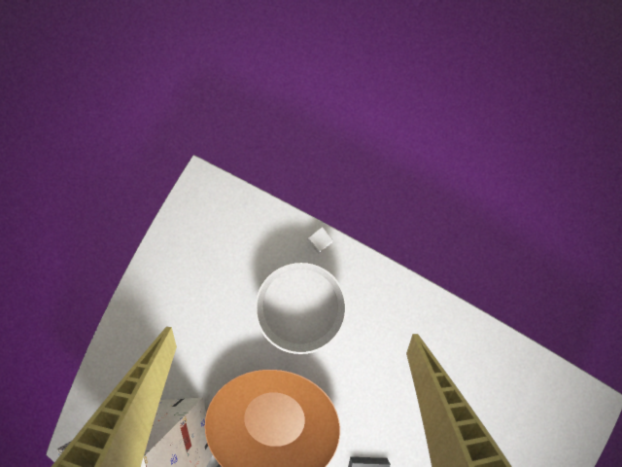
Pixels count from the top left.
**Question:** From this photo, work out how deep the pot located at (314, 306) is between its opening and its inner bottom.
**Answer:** about 2.8 in

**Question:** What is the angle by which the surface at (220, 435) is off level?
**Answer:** about 50 degrees

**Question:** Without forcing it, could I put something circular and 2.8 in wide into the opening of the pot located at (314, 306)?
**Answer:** yes

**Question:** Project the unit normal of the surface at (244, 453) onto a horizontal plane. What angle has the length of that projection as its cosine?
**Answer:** about 45 degrees

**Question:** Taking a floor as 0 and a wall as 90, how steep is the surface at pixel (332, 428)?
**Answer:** about 55 degrees

